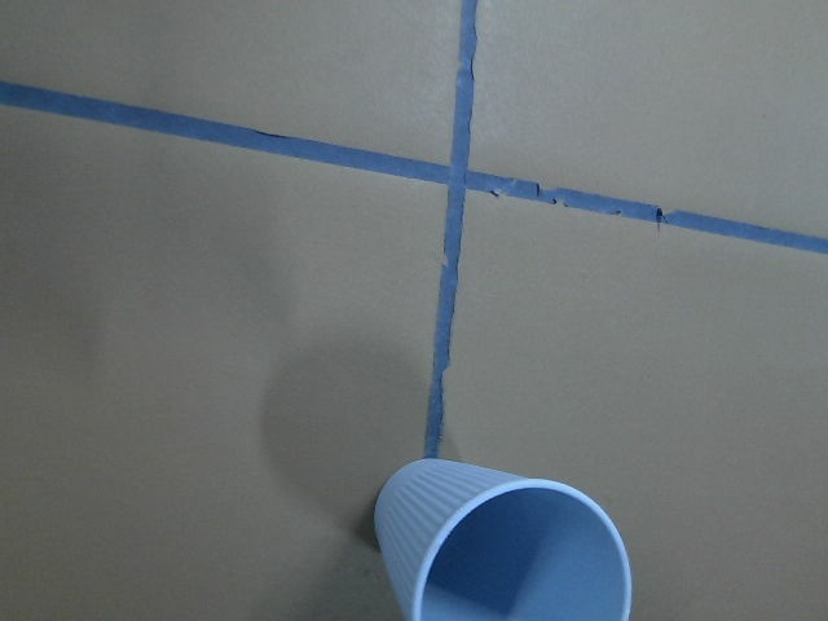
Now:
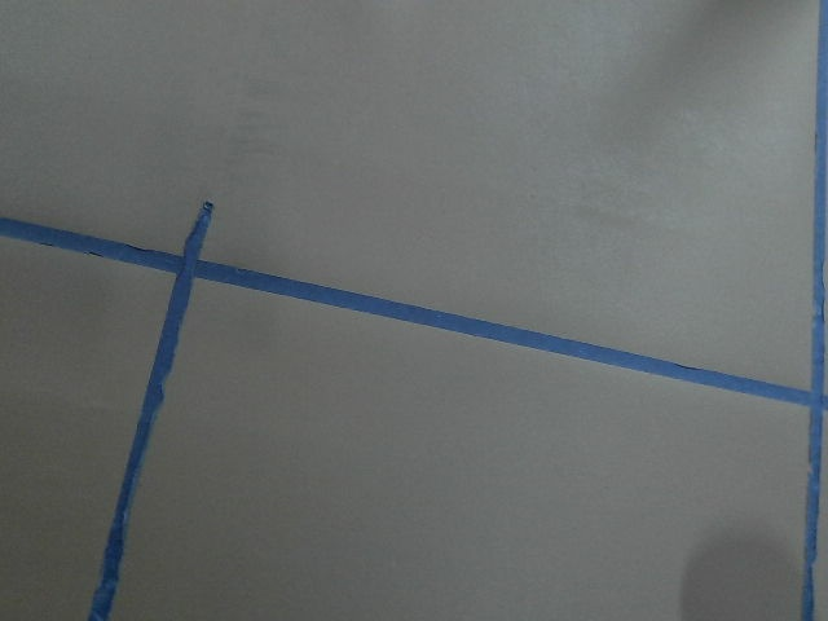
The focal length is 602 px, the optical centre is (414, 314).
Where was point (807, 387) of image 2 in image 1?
[446, 161]
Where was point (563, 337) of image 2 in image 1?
[80, 93]
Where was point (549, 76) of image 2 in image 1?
out of view
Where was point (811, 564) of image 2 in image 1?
[443, 371]
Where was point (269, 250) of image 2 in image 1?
out of view
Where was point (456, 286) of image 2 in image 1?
out of view
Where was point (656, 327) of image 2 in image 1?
[227, 82]
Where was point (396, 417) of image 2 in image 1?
out of view
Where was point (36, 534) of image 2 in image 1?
out of view
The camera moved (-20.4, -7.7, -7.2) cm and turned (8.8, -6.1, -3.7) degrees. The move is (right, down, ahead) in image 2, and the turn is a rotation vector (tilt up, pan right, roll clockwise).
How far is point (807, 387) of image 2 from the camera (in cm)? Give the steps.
Same point in image 1: (446, 161)
Lens distortion: small
Without the rotation = (446, 161) rotated by (-8.8, 6.1, 3.7) degrees = (516, 260)
Parallax in x = 516 - 807 = -291 px
Pixels from centre = 516 - 414 = 102 px
Depth = (focal length * move right - pixels from centre * move ahead) / parallax = (602 * (-20.4) - 102 * (-7.2)) / (-291) = (-12280.8 - (-734.4)) / (-291) = -11546.4 / (-291) = 39.7 cm
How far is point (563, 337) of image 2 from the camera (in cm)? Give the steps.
Same point in image 1: (80, 93)
Lens distortion: small
Without the rotation = (80, 93) rotated by (-8.8, 6.1, 3.7) degrees = (182, 184)
Parallax in x = 182 - 563 = -381 px
Pixels from centre = 182 - 414 = -232 px
Depth = (focal length * move right - pixels from centre * move ahead) / parallax = (602 * (-20.4) - (-232) * (-7.2)) / (-381) = (-12280.8 - 1670.4) / (-381) = -13951.2 / (-381) = 36.6 cm
